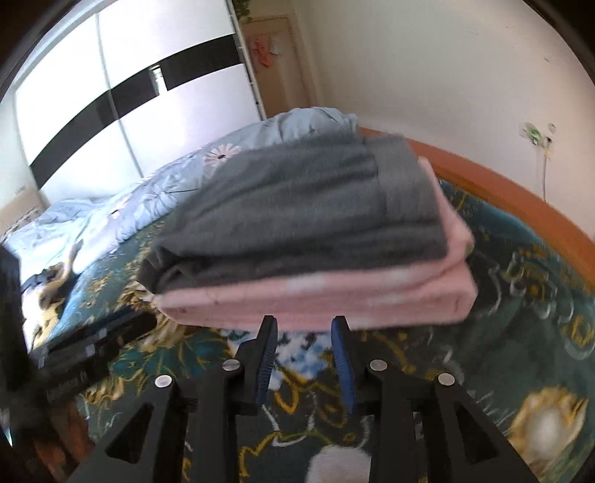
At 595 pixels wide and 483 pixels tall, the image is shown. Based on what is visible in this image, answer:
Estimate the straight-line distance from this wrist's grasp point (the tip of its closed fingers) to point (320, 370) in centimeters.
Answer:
7.9

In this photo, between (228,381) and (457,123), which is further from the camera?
(457,123)

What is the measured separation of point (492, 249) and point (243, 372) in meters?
0.31

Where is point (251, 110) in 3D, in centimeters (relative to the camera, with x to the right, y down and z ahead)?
(-39.4, -116.5, 146.9)

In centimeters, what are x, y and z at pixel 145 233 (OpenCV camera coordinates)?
(-42.9, -7.4, 52.1)

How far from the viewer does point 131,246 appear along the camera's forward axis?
49.3cm

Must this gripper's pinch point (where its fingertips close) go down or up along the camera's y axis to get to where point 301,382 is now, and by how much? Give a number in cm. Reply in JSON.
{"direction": "down", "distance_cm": 6.8}

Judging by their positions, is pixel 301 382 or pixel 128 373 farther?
pixel 128 373

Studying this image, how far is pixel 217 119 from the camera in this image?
140.2 centimetres

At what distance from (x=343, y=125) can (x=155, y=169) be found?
59.63 inches

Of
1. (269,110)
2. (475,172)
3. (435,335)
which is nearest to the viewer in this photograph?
(435,335)

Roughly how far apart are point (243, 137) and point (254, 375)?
2.621 ft

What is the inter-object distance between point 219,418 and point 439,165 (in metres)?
0.56

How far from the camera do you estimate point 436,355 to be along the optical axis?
6.21 inches

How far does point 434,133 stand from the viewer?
1.33 m

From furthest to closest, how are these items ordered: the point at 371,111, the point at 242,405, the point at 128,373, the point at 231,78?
the point at 371,111 → the point at 231,78 → the point at 128,373 → the point at 242,405

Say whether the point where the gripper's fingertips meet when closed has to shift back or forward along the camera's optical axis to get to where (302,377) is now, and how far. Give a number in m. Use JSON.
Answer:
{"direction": "forward", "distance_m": 0.050}

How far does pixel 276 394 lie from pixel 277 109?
342.6 centimetres

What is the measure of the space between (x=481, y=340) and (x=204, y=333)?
0.29 metres

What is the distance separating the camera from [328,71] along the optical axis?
2.00 m

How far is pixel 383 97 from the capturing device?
158.6cm

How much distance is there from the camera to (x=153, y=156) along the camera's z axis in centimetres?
133.5

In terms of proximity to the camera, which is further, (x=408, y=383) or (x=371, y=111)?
(x=371, y=111)

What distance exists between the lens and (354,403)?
6.2 cm

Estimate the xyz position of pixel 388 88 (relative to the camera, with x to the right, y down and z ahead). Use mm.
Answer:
(747, -1486, 1446)

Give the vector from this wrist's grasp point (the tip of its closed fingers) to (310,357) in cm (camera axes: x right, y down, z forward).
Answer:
(0.7, 5.0, 6.3)

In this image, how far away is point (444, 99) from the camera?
1039 mm
